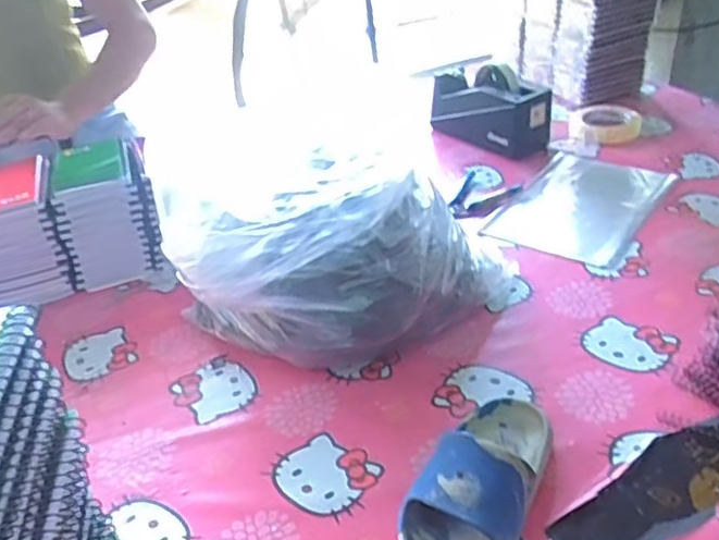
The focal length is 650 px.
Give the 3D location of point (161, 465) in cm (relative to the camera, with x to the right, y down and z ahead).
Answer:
(-17.2, 17.0, 56.2)

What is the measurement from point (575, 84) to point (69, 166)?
33.40 inches

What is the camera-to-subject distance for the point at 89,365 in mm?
689

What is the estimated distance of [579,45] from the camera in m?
1.122

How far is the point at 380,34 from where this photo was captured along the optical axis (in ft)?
6.796

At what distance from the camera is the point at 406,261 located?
592 mm

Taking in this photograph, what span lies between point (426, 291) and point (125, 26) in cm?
83.2

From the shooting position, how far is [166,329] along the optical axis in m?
0.723

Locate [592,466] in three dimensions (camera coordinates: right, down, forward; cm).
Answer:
(18.8, 15.9, 51.2)

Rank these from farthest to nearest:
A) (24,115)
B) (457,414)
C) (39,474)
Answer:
(24,115), (457,414), (39,474)

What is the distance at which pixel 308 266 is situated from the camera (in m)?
0.574

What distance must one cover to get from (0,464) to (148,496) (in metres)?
0.337

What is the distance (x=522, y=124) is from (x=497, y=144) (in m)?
0.051

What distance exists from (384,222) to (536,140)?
1.653 ft

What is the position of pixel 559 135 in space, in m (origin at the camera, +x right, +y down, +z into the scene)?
(0.326, -0.218, 1.056)

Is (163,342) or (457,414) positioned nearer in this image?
(457,414)

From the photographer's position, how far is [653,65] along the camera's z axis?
6.951ft

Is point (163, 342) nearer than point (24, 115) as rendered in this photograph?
Yes

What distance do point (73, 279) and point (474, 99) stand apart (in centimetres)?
64.6

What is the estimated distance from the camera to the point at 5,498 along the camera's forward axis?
0.225 meters

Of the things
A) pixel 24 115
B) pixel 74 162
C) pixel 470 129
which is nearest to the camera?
pixel 74 162

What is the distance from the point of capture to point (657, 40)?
6.961ft

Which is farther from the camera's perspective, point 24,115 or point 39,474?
point 24,115
